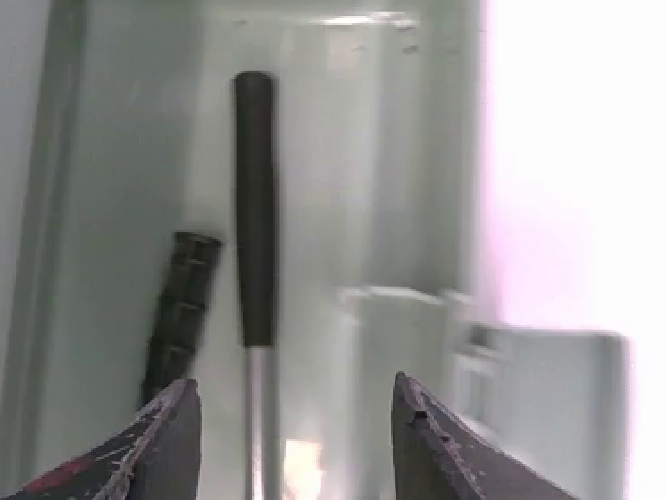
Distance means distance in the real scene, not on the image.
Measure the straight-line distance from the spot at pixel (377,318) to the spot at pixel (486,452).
21.7 cm.
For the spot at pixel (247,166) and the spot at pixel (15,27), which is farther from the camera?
The spot at pixel (247,166).
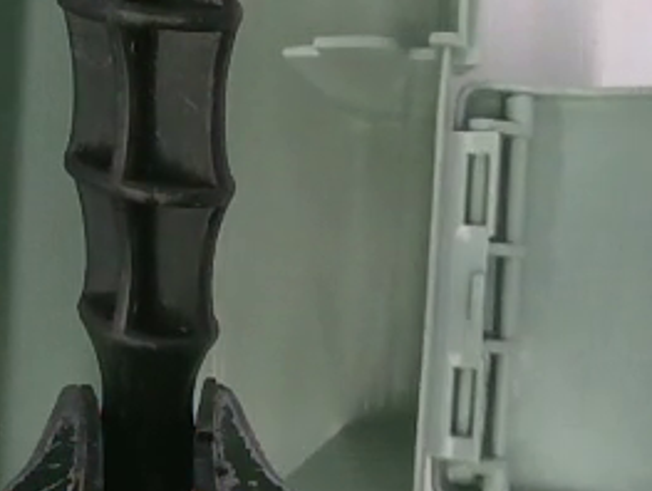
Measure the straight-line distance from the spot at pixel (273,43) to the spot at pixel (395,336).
10.0 cm.
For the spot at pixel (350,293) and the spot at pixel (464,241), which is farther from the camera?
The spot at pixel (350,293).
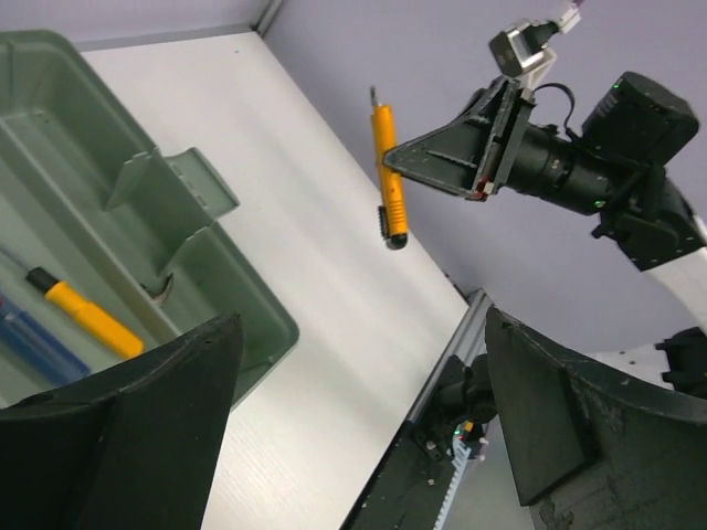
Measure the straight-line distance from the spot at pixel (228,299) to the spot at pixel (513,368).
44.5 cm.
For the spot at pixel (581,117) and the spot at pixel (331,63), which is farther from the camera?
The spot at pixel (331,63).
